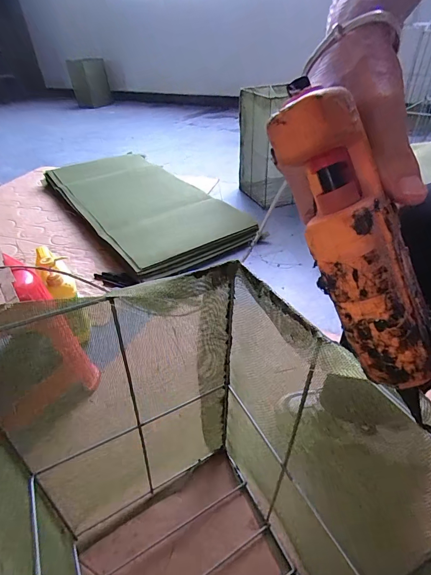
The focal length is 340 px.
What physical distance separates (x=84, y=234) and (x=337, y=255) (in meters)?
1.222

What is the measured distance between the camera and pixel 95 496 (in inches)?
20.96

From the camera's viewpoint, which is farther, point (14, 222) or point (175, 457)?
point (14, 222)

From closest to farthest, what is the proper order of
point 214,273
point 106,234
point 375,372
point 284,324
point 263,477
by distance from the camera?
point 375,372 → point 284,324 → point 214,273 → point 263,477 → point 106,234

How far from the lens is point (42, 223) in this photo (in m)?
1.338

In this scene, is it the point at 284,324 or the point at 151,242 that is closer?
the point at 284,324

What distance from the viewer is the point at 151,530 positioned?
51.5 centimetres

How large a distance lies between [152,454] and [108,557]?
0.474 feet

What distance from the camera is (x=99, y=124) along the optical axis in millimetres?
2559

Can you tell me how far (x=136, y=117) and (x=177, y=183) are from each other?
1.448 metres

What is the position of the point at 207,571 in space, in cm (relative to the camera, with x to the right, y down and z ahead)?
(-1.1, 39.6, 47.1)

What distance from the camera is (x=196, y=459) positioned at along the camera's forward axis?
1.928 ft

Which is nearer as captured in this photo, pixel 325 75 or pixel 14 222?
pixel 325 75

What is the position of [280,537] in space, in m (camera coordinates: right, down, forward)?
(0.095, 0.366, 0.496)

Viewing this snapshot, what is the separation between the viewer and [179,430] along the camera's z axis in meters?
0.596

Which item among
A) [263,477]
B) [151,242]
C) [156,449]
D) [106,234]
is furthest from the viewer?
[106,234]

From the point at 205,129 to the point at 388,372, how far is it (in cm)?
249.8

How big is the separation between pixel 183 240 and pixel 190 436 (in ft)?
2.169

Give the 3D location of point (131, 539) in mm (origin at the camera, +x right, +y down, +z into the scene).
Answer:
(-126, 378, 507)

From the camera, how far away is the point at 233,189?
1.547 meters

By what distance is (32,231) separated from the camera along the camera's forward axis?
1.306m

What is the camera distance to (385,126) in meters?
0.171

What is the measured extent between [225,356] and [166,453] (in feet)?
0.844
